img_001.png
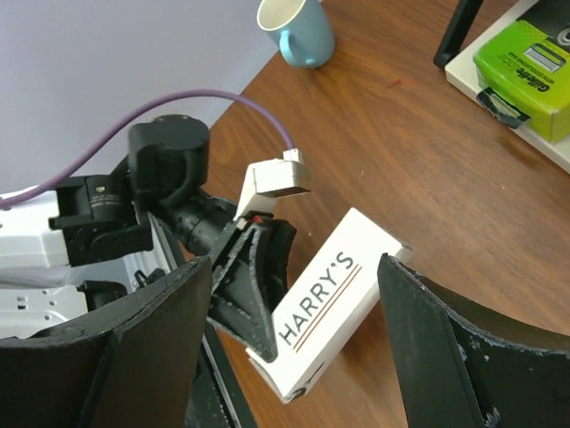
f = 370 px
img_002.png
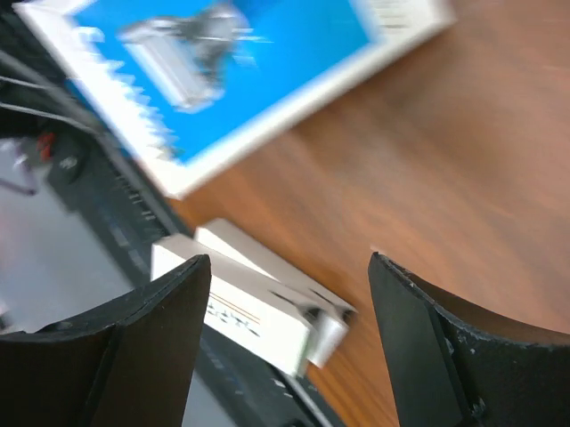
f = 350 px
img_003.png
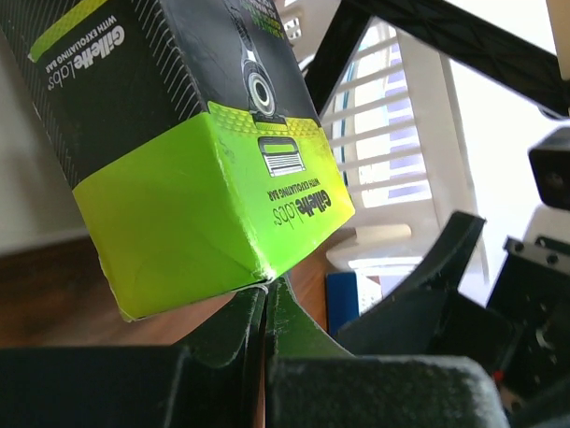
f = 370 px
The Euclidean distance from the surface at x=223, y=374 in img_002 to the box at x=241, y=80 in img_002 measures 0.370 meters.
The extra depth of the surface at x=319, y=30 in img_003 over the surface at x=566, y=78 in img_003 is 0.133 meters.
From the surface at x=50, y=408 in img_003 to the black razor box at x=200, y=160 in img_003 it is 0.068 meters.
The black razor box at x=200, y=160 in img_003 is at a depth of 0.092 meters.
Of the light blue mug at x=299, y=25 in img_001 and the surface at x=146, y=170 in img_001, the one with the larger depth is the light blue mug at x=299, y=25 in img_001.
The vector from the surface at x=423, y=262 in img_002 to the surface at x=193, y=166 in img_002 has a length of 0.199 meters.
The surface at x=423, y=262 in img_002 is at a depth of 0.288 meters.
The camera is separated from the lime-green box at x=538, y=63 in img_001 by 0.304 meters.
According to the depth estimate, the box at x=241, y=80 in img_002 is 0.189 meters from the camera.
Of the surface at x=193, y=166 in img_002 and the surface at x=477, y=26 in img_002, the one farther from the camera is the surface at x=477, y=26 in img_002.
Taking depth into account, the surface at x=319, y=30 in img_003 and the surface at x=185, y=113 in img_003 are 0.278 meters apart.
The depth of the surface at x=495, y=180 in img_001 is 0.370 meters.
